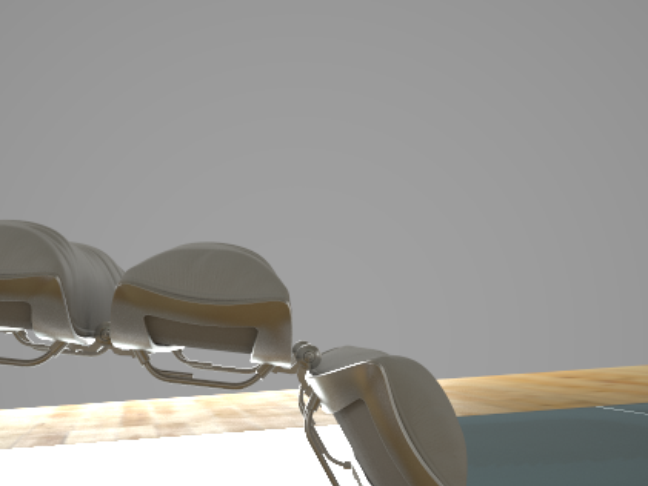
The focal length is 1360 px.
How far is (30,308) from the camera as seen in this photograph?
37.9 inches

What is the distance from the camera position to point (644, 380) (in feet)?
19.0

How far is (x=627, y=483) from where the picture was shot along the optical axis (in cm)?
249

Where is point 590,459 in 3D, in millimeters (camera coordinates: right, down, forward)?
(571, 464, 2925)

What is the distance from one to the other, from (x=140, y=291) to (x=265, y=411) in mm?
4396

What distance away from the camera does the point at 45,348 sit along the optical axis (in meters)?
1.36

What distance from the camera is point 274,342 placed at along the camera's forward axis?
0.96 m

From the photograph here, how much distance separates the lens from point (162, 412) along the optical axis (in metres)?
5.61

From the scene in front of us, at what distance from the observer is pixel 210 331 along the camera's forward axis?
3.16ft

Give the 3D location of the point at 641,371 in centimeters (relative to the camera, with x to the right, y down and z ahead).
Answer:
(153, 62, 659)

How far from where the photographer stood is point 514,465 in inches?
114

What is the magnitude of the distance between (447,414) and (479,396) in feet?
14.8

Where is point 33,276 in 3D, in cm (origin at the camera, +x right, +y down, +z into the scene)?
(-20, 2, 93)

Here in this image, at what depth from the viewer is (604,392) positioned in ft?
16.8
